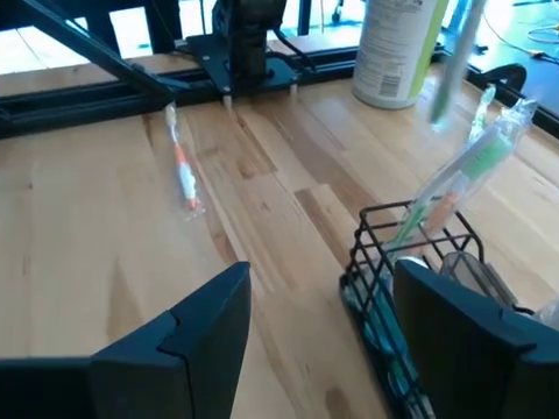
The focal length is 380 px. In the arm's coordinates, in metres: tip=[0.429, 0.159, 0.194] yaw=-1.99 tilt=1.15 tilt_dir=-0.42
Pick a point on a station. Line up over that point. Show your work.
Station: at (379, 306)
Spot straight below the gripper: below the picture
Error right in the picture ~ 0.050 m
Error up in the picture ~ 0.077 m
Picture right, in the arm's axes = (cos(yaw), sin(yaw)) = (cos(-1.99), sin(-1.99)) = (-0.407, -0.913)
Picture up, in the arm's axes = (-sin(yaw), cos(yaw)) = (0.913, -0.407)
Move = error right * picture right + error up * picture up = 0.050 * (-0.407, -0.913) + 0.077 * (0.913, -0.407) = (0.050, -0.077) m
New position = tip + move = (0.429, 0.159) + (0.050, -0.077) = (0.479, 0.082) m
Distance to move = sqrt(0.050**2 + (-0.077)**2) = 0.092 m
Already lined up (within 0.02 m)? 0.092 >= 0.02, so no
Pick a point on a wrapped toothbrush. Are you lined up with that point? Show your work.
Wrapped toothbrush: at (183, 175)
Spot straight below the gripper: below the picture
Error right in the picture ~ -0.137 m
Error up in the picture ~ 0.271 m
Picture right, in the arm's axes = (cos(yaw), sin(yaw)) = (cos(-1.99), sin(-1.99)) = (-0.407, -0.913)
Picture up, in the arm's axes = (-sin(yaw), cos(yaw)) = (0.913, -0.407)
Move = error right * picture right + error up * picture up = -0.137 * (-0.407, -0.913) + 0.271 * (0.913, -0.407) = (0.303, 0.015) m
New position = tip + move = (0.429, 0.159) + (0.303, 0.015) = (0.732, 0.174) m
Distance to move = sqrt(0.303**2 + 0.015**2) = 0.303 m
Lined up (within 0.02 m)? 0.303 >= 0.02, so no
